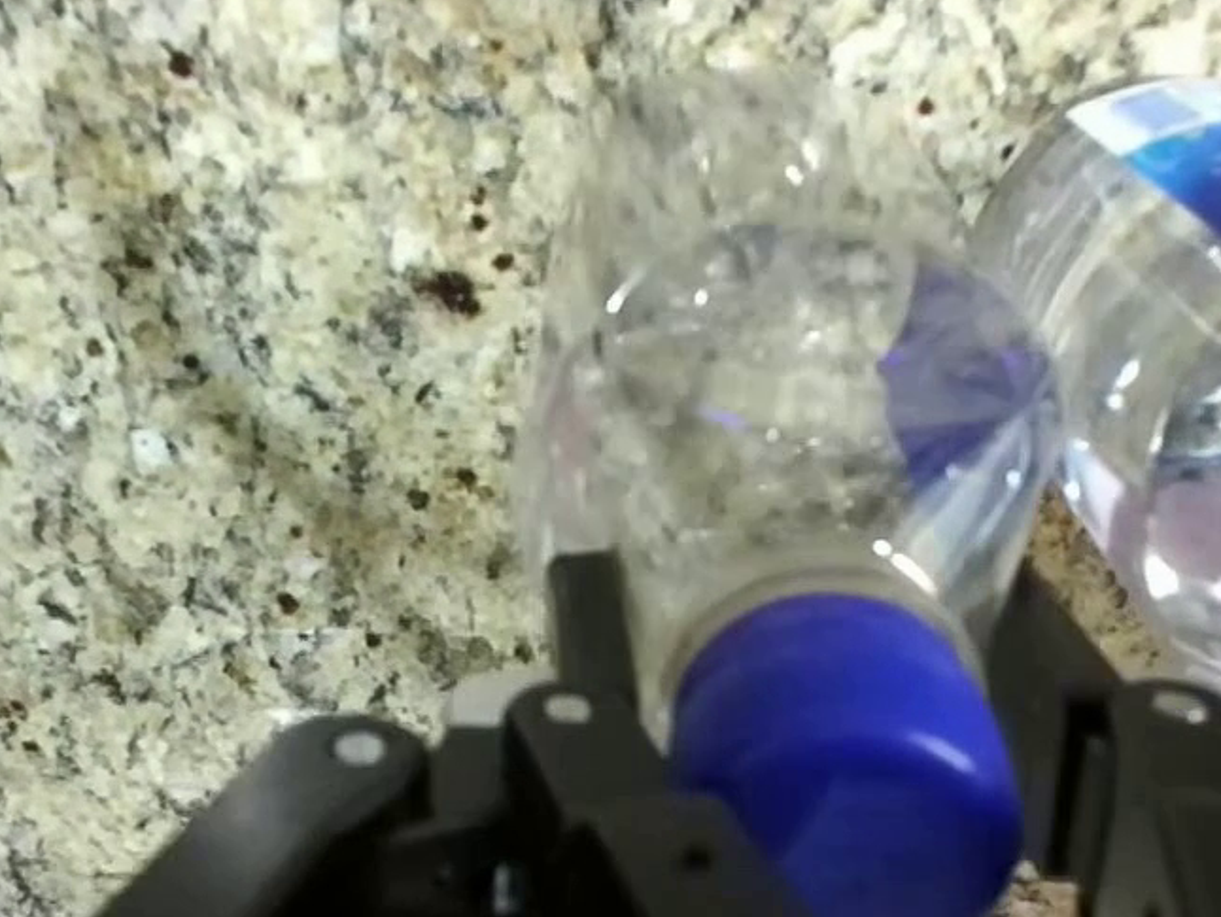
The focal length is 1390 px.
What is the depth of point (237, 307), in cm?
28.5
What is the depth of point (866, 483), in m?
0.15
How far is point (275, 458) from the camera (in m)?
0.30
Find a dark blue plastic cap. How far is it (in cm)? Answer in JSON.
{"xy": [838, 736], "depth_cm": 12.0}
